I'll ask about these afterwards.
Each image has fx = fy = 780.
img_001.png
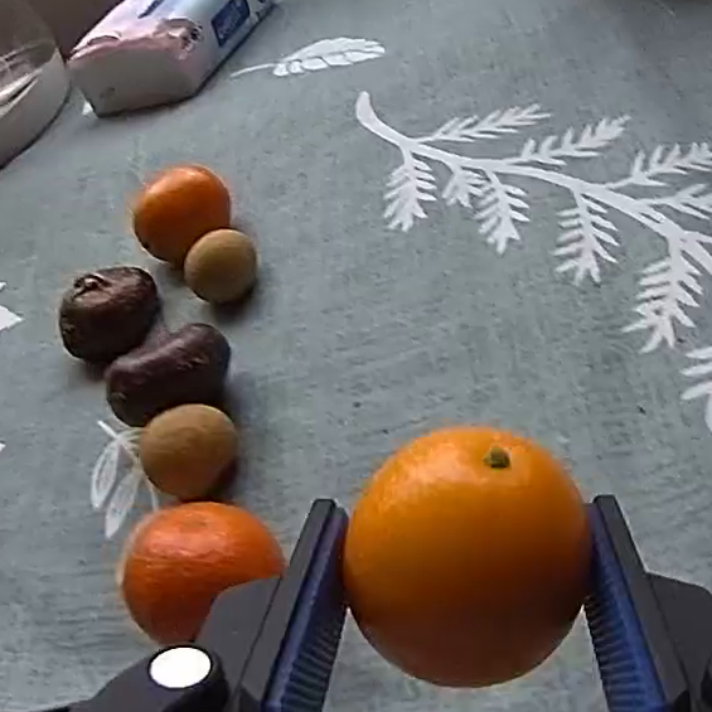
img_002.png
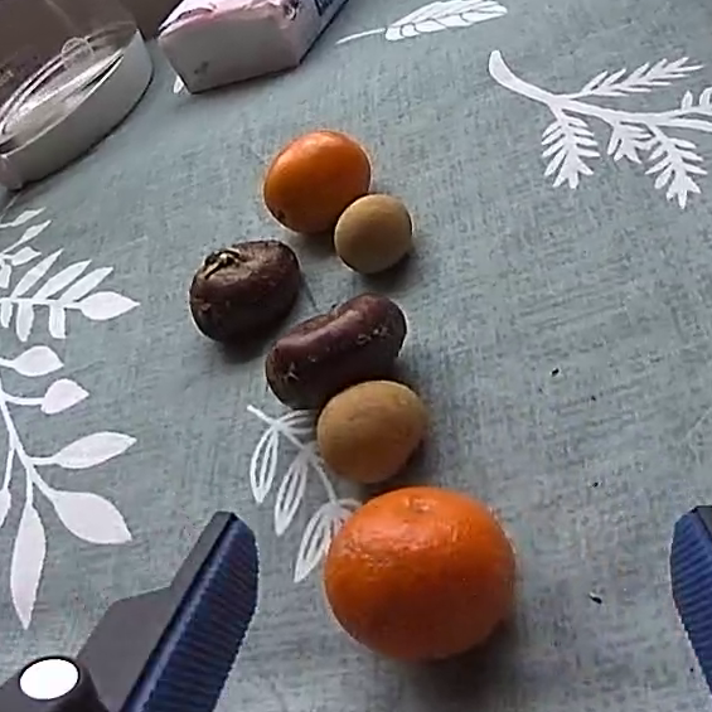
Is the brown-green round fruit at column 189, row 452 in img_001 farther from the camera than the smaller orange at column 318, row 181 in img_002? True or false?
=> false
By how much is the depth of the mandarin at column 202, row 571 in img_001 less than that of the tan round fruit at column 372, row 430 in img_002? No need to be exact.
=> 34 mm
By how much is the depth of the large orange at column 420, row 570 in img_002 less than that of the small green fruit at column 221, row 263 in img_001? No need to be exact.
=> 122 mm
